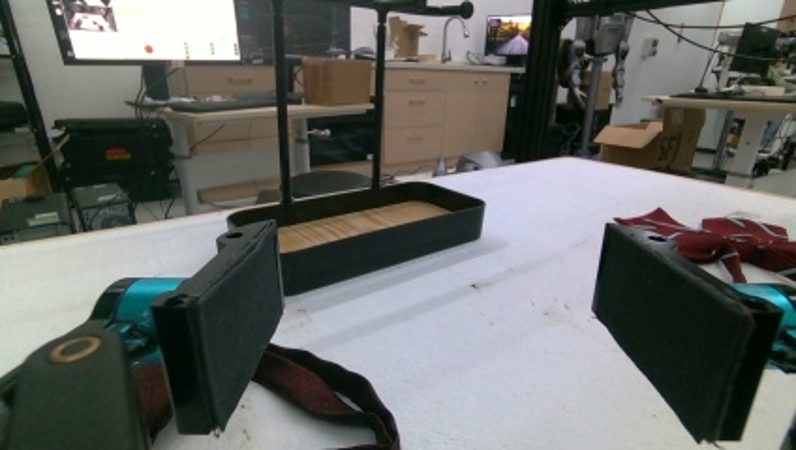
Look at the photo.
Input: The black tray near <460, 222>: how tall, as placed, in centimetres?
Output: roughly 2.9 centimeters
